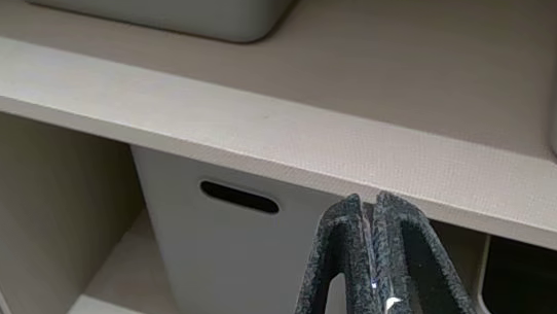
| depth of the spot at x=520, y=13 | 58.8 cm |
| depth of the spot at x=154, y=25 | 55.4 cm |
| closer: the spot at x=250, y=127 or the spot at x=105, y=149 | The spot at x=250, y=127 |
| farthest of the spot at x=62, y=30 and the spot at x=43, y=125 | The spot at x=43, y=125 |
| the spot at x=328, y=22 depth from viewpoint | 57.4 cm |
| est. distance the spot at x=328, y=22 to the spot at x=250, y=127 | 15.1 cm |
